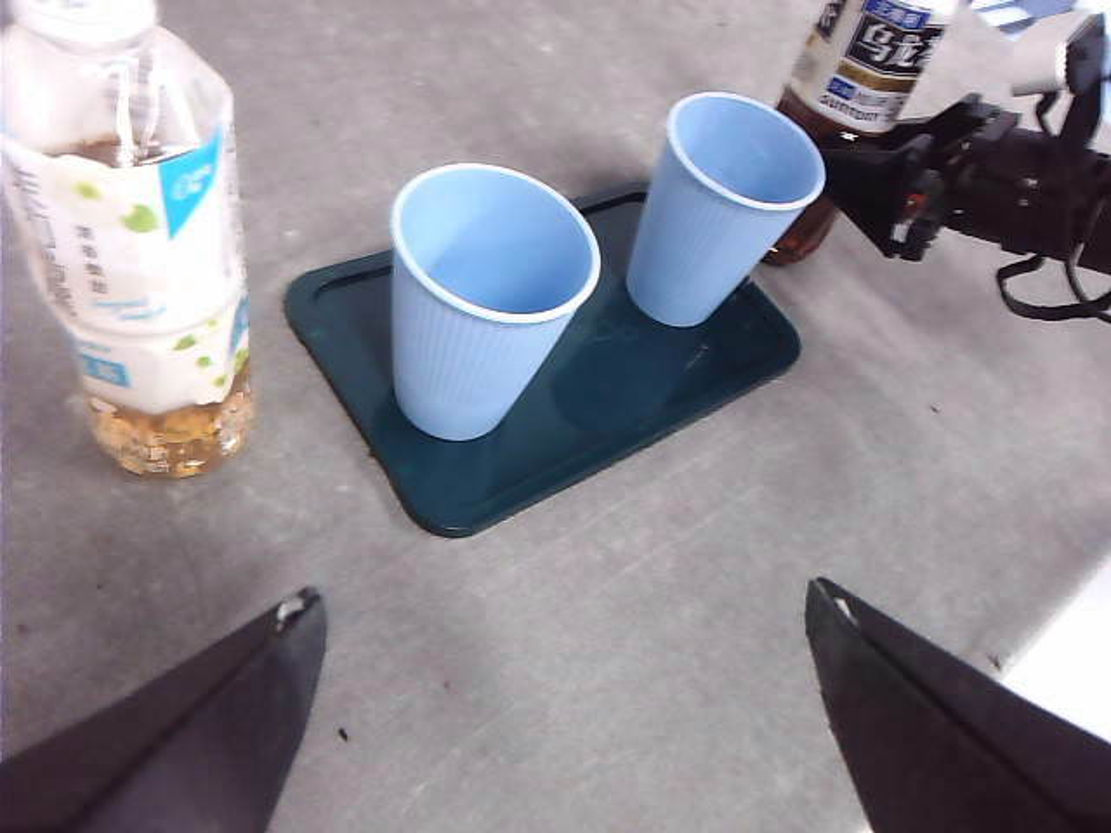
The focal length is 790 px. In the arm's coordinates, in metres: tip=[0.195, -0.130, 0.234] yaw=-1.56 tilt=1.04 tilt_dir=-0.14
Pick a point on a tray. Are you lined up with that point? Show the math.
Tray: pixel (523, 471)
Where the gripper would land, going straight down: below the image
Offset right in the image ≈ 0.025 m
Offset up in the image ≈ 0.162 m
Image right, in the arm's axes = (cos(yaw), sin(yaw)) = (cos(-1.56), sin(-1.56)) = (0.011, -1.000)
Image up, in the arm's axes = (-sin(yaw), cos(yaw)) = (1.000, 0.011)
Move = offset right * image right + offset up * image up = 0.025 * (0.011, -1.000) + 0.162 * (1.000, 0.011) = (0.162, -0.023) m
New position = tip + move = (0.195, -0.130) + (0.162, -0.023) = (0.357, -0.153) m
Length of the move = sqrt(0.162^2 + (-0.023)^2) = 0.164 m
Lined up (within 0.02 m)? 0.164 >= 0.02, so no
